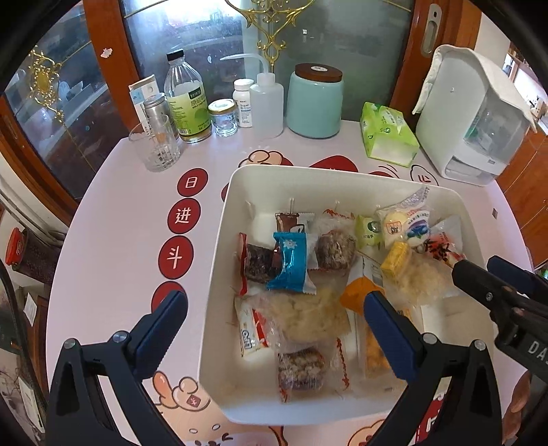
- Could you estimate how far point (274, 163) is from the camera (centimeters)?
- The range from the camera to point (274, 163) is 34.9 cm.
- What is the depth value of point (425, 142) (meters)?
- The range from the camera to point (425, 142) is 0.352 m.
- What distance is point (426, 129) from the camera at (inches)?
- The estimated depth of point (426, 129) from the camera is 13.2 in.
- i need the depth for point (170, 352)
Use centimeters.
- The estimated depth of point (170, 352) from the camera is 20.5 cm.
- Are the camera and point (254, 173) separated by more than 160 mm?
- Yes.
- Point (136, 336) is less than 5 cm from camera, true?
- No.
